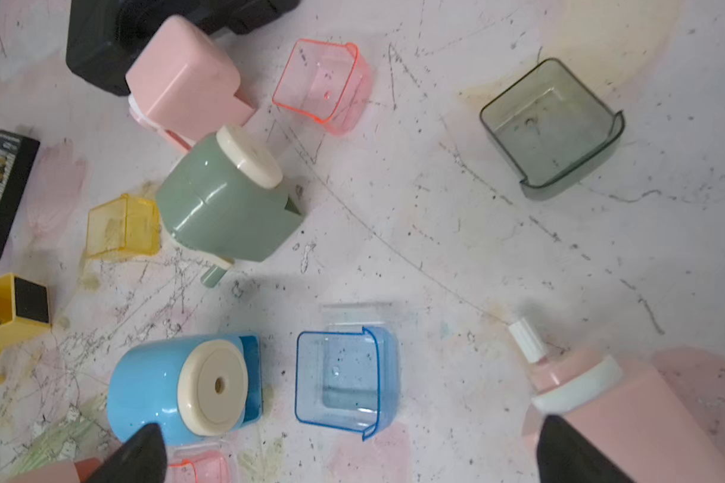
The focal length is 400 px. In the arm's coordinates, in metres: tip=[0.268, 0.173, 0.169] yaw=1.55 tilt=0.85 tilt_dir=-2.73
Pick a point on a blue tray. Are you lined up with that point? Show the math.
Blue tray: pixel (345, 382)
Going straight down, the gripper lands at: (463, 384)
Error right in the picture: about -0.076 m
Error up in the picture: about -0.003 m
Picture right, in the arm's axes = (cos(yaw), sin(yaw)) = (cos(1.55), sin(1.55)) = (0.021, 1.000)
Picture up, in the arm's axes = (-sin(yaw), cos(yaw)) = (-1.000, 0.021)
Move = error right * picture right + error up * picture up = -0.076 * (0.021, 1.000) + (-0.003) * (-1.000, 0.021) = (0.001, -0.076) m
Goal = tip + move = (0.268, 0.173) + (0.001, -0.076) = (0.269, 0.097) m
Distance to move = sqrt(0.001^2 + (-0.076)^2) = 0.076 m
Lined up (within 0.02 m)? 0.076 >= 0.02, so no
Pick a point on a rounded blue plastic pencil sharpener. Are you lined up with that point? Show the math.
Rounded blue plastic pencil sharpener: pixel (176, 390)
Going straight down, the gripper lands at: (463, 384)
Error right in the picture: about -0.139 m
Error up in the picture: about -0.004 m
Picture right, in the arm's axes = (cos(yaw), sin(yaw)) = (cos(1.55), sin(1.55)) = (0.021, 1.000)
Picture up, in the arm's axes = (-sin(yaw), cos(yaw)) = (-1.000, 0.021)
Move = error right * picture right + error up * picture up = -0.139 * (0.021, 1.000) + (-0.004) * (-1.000, 0.021) = (0.001, -0.139) m
Goal = tip + move = (0.268, 0.173) + (0.001, -0.139) = (0.269, 0.034) m
Distance to move = sqrt(0.001^2 + (-0.139)^2) = 0.139 m
Lined up (within 0.02 m)? 0.139 >= 0.02, so no
